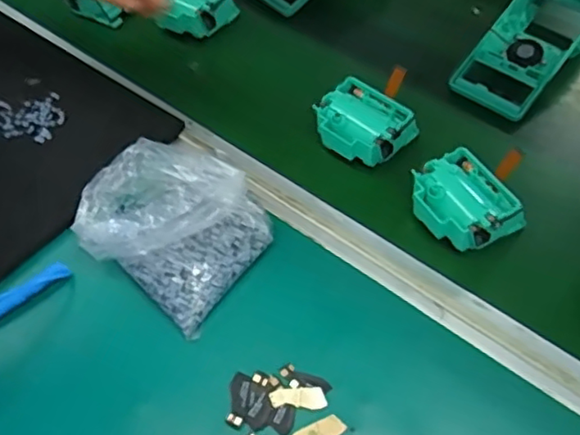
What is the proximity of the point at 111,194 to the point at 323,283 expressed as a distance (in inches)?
7.16

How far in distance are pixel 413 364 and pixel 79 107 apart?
392 millimetres

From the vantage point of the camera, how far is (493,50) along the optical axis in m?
0.611

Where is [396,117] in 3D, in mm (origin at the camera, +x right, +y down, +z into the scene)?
(94, -88, 531)

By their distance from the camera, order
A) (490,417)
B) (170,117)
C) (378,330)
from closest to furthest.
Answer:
(490,417)
(378,330)
(170,117)

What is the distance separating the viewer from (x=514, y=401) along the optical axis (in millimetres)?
411

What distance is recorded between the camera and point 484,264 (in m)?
0.495

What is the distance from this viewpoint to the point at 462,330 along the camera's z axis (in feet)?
1.448

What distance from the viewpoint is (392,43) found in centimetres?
66.0

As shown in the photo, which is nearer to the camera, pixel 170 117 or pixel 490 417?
pixel 490 417

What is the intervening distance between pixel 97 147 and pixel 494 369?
15.37 inches

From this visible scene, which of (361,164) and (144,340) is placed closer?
(144,340)

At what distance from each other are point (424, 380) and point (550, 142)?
265mm

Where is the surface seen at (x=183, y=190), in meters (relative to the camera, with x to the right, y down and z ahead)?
(-0.079, -0.020, 0.454)

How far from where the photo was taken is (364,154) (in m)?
0.523

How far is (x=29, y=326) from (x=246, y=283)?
0.541ft

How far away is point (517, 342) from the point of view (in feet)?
1.442

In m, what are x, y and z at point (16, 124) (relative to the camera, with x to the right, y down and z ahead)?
(-0.255, -0.087, 0.574)

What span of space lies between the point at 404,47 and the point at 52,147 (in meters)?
0.373

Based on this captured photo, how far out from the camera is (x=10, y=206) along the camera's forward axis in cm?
53.2

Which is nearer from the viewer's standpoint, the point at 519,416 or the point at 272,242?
the point at 519,416

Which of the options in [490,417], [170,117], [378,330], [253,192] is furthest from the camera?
[170,117]

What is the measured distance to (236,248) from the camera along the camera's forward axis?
471 millimetres
